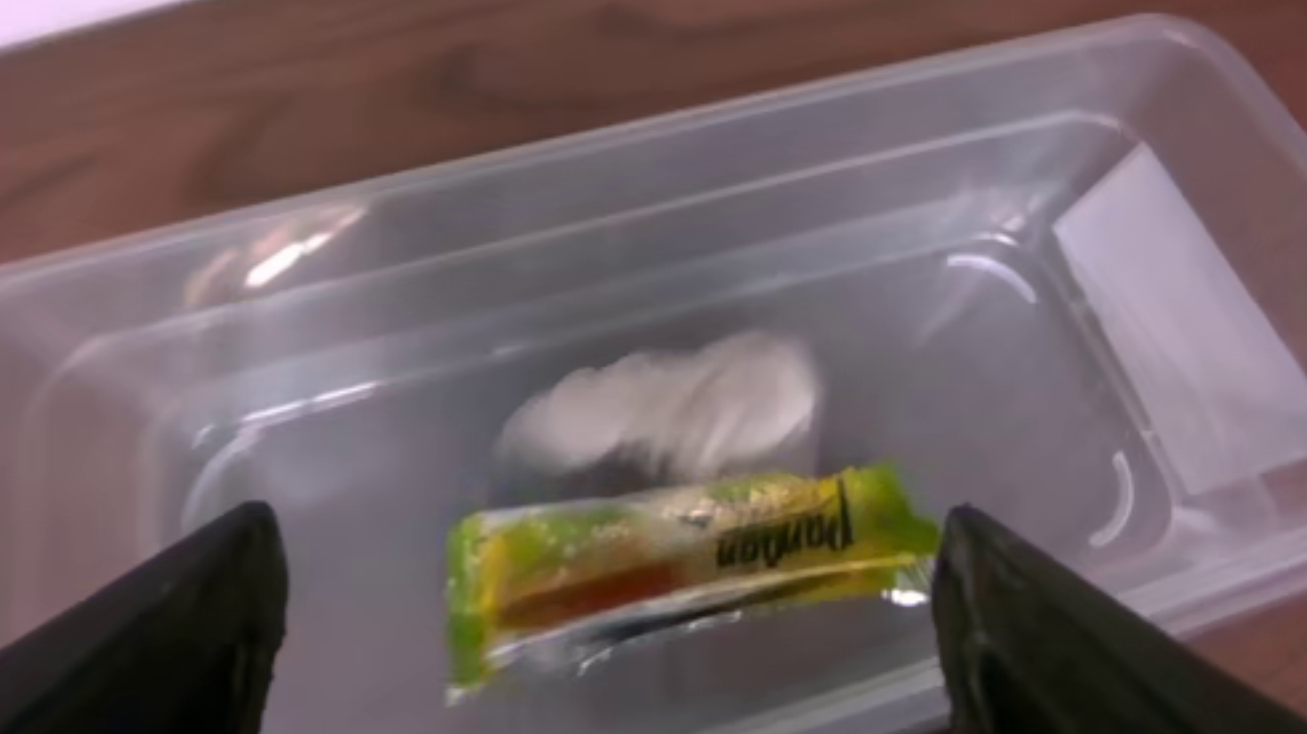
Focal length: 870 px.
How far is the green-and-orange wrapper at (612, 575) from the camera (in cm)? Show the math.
True size ≈ 13.4 cm
Opposite edges: (448, 611), (914, 512)
Apparent size = √((914 − 448)² + (611 − 512)²) = 476 px
Depth = focal length × true size / apparent size = 870 × 13.4 / 476 = 24.5 cm
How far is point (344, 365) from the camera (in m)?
0.251
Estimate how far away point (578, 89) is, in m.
0.338
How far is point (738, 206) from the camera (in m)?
0.237
